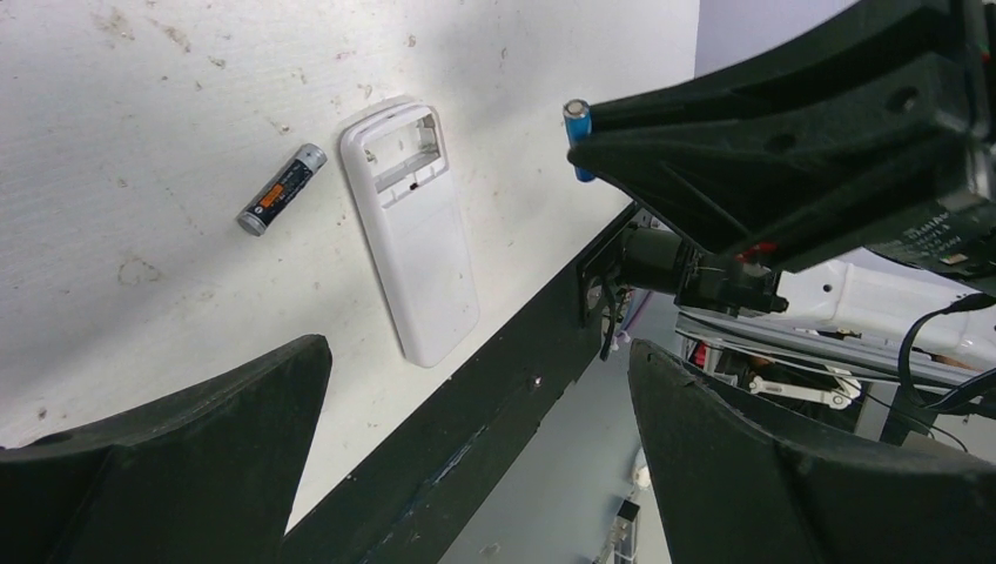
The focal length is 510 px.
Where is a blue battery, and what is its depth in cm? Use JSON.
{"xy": [576, 108], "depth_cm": 20.2}
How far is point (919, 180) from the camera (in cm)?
15.1
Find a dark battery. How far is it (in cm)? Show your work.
Location: (271, 200)
Edges: (246, 229), (317, 148)
Size in pixels = √((317 − 246)² + (229 − 148)²) = 108 px
Real size ≈ 4.2 cm
Depth = focal length × real size ÷ size in pixels = 510 × 4.2 ÷ 108 = 19.8 cm
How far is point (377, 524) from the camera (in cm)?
29.5
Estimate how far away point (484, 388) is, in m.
0.364
